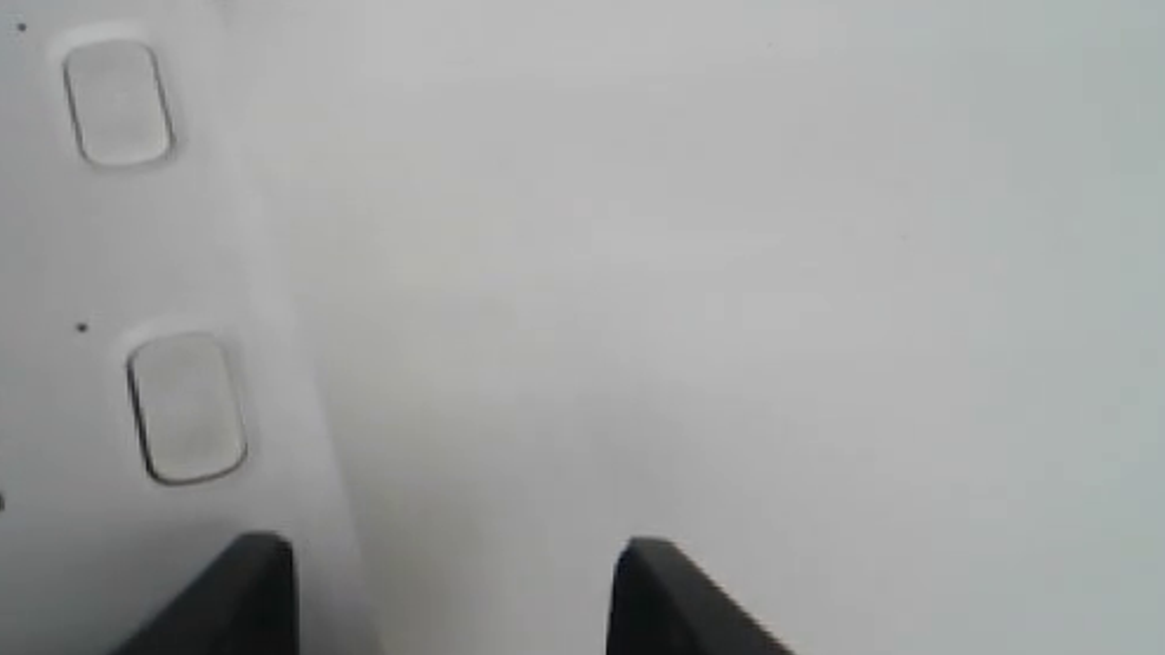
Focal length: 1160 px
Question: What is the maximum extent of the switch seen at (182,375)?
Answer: It comes to about 18 mm.

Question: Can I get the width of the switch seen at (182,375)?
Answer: Best guess: 12 mm.

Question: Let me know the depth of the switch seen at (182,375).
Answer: The switch seen at (182,375) sits about 141 mm away.

